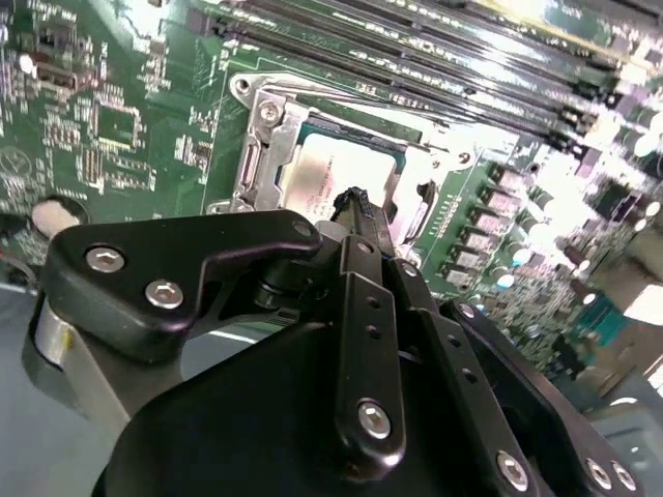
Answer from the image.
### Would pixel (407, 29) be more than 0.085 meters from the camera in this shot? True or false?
True.

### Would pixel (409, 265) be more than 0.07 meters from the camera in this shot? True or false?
True.

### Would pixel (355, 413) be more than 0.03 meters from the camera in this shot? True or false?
True.

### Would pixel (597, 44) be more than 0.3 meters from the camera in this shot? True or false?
False.

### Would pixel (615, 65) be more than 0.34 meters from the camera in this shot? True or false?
False.

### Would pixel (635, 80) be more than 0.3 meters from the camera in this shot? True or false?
False.

